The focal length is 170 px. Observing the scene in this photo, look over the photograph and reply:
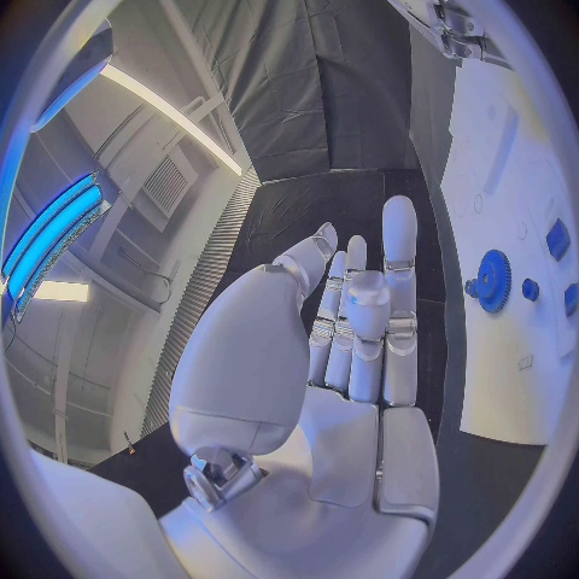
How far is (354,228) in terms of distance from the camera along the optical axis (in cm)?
88.4

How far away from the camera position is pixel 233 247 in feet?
4.00

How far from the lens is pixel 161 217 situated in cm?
131.1

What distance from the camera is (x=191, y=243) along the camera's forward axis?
148.3cm

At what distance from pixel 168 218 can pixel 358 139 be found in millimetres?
1846

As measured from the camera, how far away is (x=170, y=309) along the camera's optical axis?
127.9cm

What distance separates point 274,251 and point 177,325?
3.231ft

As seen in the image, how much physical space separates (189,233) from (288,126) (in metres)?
1.27

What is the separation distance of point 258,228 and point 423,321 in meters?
1.14

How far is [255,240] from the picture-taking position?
3.759 feet

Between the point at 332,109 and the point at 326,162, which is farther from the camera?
the point at 326,162

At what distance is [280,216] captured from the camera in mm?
1142

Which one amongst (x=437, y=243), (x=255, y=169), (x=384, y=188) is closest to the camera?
(x=437, y=243)

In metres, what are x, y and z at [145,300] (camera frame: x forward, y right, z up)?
(1.218, -1.422, -0.077)

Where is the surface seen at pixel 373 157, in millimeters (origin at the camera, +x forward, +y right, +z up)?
(950, 583, 769)

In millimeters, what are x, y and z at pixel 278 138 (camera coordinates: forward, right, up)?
(1067, -110, 951)

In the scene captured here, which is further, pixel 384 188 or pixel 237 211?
pixel 237 211

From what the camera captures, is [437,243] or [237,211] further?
[237,211]

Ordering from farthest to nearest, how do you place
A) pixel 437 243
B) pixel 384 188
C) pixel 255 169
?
pixel 255 169 → pixel 384 188 → pixel 437 243

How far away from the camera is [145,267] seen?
4.132ft

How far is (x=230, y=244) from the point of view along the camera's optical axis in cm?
128.8

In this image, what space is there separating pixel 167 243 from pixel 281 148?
4.444 feet

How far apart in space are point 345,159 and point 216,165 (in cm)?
168.4
